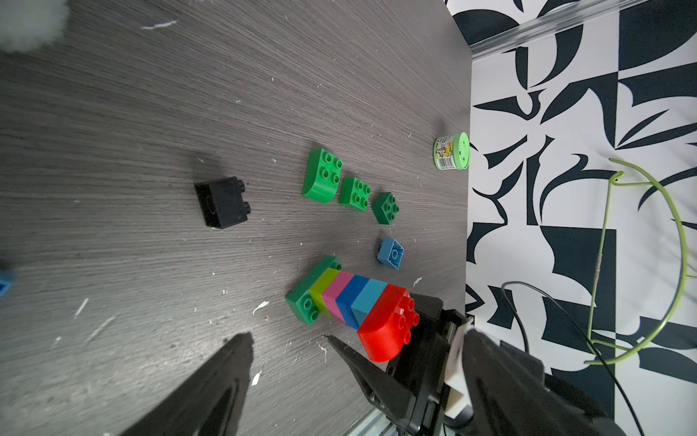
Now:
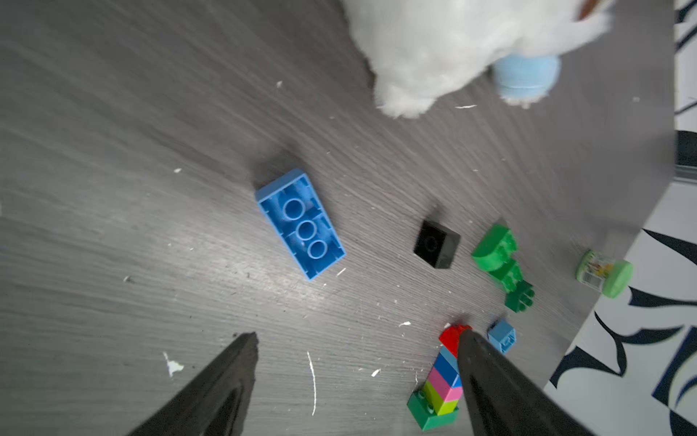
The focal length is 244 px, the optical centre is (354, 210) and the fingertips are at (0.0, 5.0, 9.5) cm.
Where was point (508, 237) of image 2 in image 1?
[323, 157]
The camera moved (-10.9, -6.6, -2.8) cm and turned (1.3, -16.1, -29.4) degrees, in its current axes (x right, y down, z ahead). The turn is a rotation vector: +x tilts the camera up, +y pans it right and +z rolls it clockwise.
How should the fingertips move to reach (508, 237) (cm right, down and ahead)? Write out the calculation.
Same point in image 1: (323, 157)
Lens distortion: small
Without the rotation = (323, 157) rotated by (-1.3, 16.1, 29.4) degrees = (418, 171)
Disparity in x = 418 - 508 = -90 px
Pixels from centre = 418 - 354 = 64 px
Depth = (focal length * move right - pixels from centre * move ahead) / disparity = (244 * (-10.9) - 64 * (-2.8)) / (-90) = (-2659.6 - (-179.2)) / (-90) = -2480.4 / (-90) = 27.6 cm
Right of the camera ≈ 17.3 cm
Down from the camera ≈ 2.9 cm
Offset = (right, down, depth) - fingertips = (17.3, 2.9, 27.6) - (0.0, 5.0, 9.5) = (17.3, -2.1, 18.1) cm
Between the fingers? no
